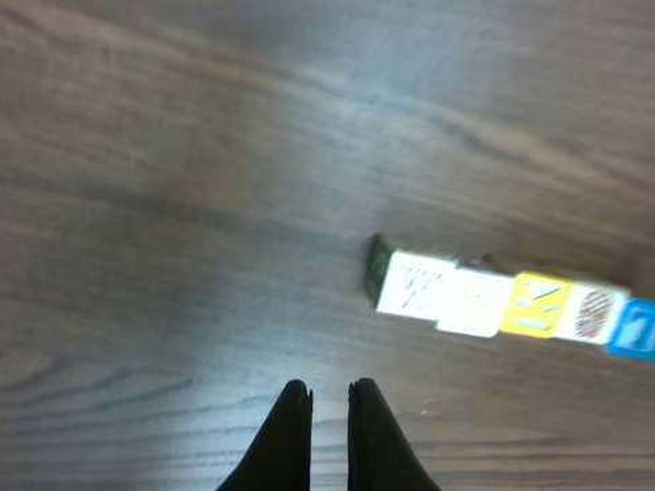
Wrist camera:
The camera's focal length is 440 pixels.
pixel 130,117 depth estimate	0.193 m
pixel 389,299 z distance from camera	0.199 m
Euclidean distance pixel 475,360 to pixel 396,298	0.083 m
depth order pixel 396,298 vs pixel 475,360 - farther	Pixel 475,360
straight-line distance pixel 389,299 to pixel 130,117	0.140 m
